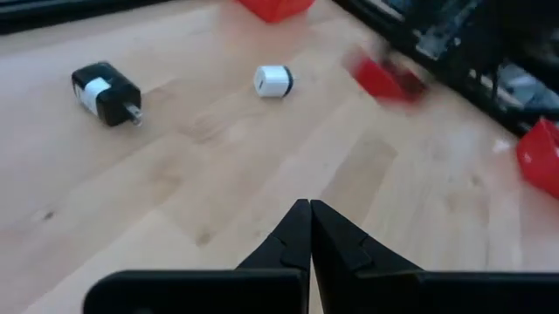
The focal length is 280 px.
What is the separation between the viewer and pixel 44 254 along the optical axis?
16.7 centimetres

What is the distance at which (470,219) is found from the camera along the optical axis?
335mm

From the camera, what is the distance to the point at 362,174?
1.014 feet

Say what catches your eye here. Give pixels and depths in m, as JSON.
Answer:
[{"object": "white little cylinder", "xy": [275, 80], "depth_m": 0.303}, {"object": "black plug block", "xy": [106, 92], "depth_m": 0.209}]

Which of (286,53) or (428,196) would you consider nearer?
(428,196)

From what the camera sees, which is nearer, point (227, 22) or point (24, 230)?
point (24, 230)

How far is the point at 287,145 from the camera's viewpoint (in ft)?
0.959

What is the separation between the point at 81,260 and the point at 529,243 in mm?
470

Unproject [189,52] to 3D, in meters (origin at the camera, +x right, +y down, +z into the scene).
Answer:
(-0.104, -0.121, 0.318)

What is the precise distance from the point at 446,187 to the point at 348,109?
0.157 meters

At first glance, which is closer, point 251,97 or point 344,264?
point 344,264

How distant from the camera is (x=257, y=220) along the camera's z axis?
0.759 ft

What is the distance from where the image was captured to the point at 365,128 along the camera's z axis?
360 mm

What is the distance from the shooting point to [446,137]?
0.423 m

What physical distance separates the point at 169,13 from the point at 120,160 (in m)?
0.221

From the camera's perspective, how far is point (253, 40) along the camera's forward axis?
1.247 feet

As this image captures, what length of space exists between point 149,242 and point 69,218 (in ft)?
0.172

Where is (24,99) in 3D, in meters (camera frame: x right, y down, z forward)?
(-0.198, -0.047, 0.216)
